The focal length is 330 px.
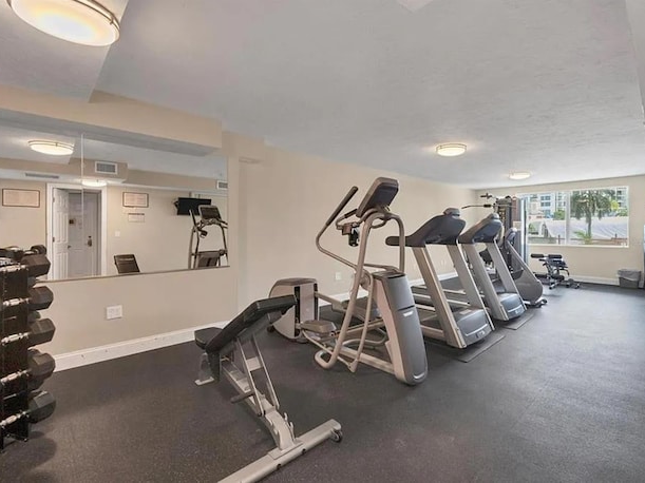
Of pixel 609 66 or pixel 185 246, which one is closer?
pixel 609 66

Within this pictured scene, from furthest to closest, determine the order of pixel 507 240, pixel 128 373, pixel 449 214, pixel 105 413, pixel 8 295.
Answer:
pixel 507 240 → pixel 449 214 → pixel 128 373 → pixel 105 413 → pixel 8 295

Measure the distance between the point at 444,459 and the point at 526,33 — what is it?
2348 millimetres

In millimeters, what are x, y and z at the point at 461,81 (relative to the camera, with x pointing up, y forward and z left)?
(1183, 2451, -1030)

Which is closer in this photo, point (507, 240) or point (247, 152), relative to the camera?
point (247, 152)

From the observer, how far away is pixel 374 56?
2095mm

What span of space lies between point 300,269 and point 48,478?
3.53 metres

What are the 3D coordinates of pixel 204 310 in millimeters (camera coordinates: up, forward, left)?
(-767, 3686, 1313)

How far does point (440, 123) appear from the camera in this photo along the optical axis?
3.40 metres

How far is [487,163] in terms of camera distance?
17.7 feet

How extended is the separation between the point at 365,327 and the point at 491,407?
977 millimetres

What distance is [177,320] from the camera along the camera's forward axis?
3.50 m

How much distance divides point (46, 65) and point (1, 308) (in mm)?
1444

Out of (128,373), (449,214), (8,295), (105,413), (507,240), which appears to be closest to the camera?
(8,295)

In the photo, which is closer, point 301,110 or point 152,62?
point 152,62

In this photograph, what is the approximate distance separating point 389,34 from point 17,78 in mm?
2405

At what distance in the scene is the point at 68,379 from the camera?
2646mm

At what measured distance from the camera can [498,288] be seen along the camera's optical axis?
5948 millimetres

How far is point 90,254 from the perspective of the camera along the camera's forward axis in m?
3.02

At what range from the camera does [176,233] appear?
352 centimetres

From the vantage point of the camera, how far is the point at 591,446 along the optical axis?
6.02 ft

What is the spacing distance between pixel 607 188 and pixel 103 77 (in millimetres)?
8775

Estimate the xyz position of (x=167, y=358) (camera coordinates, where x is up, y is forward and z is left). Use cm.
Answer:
(-108, 307, 144)
